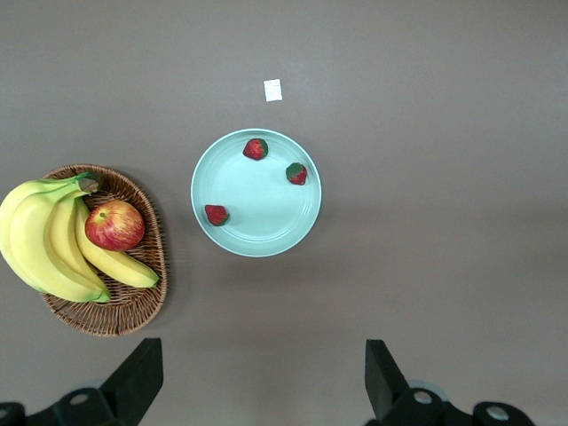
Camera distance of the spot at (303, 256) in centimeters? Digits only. 57.1
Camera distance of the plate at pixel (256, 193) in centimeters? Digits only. 54.3
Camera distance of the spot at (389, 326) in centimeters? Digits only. 59.9
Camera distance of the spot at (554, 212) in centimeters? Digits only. 56.2
